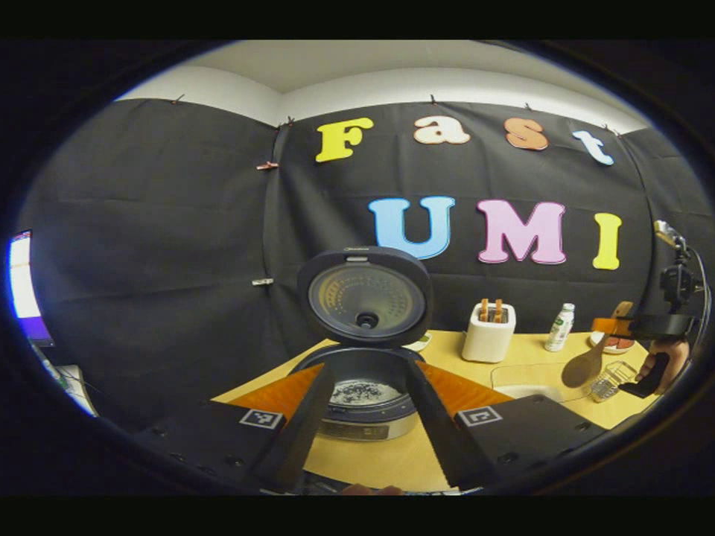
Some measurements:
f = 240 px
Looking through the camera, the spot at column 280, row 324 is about 122 cm away.
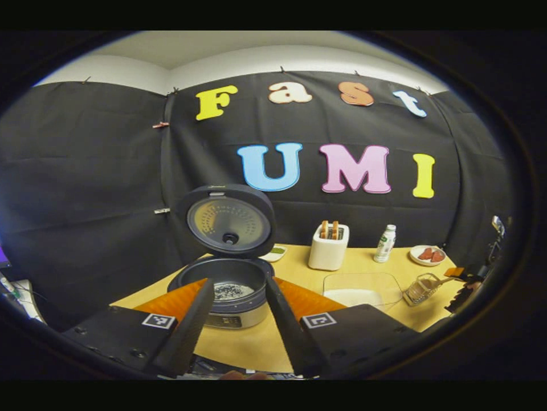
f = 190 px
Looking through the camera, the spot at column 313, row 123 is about 83 cm away.
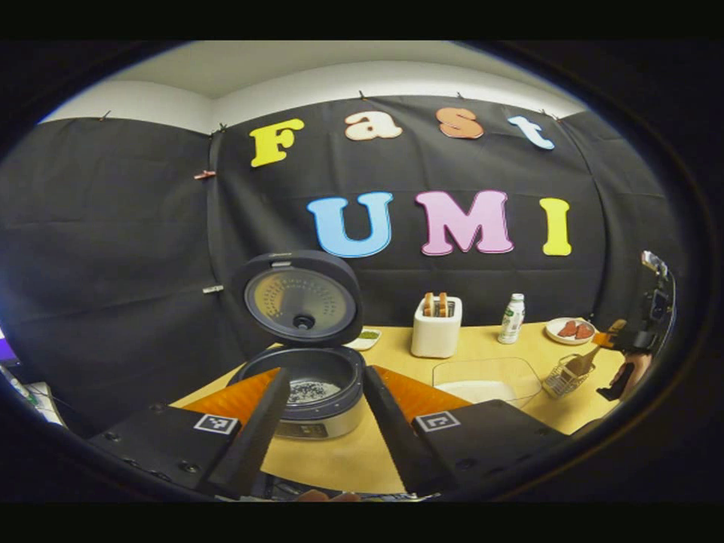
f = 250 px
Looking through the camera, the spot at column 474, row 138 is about 76 cm away.
